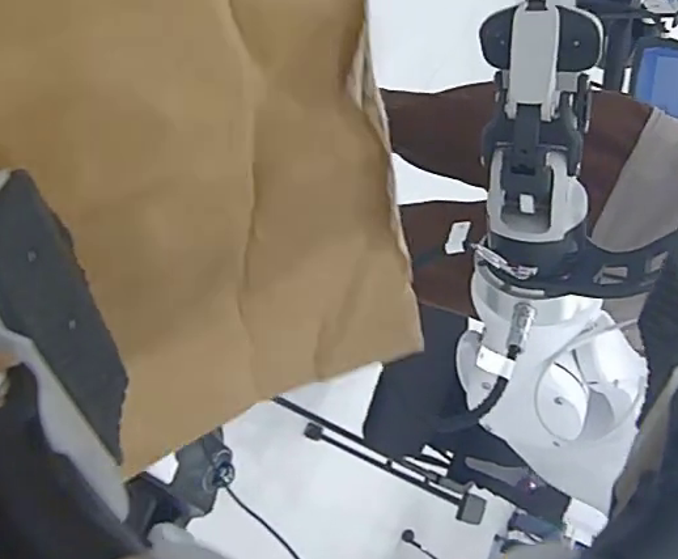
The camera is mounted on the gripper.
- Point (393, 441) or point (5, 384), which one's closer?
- Point (5, 384)
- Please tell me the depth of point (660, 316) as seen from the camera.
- Approx. 11cm
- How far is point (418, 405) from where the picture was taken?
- Approx. 161cm
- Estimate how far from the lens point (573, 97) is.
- Approx. 31cm
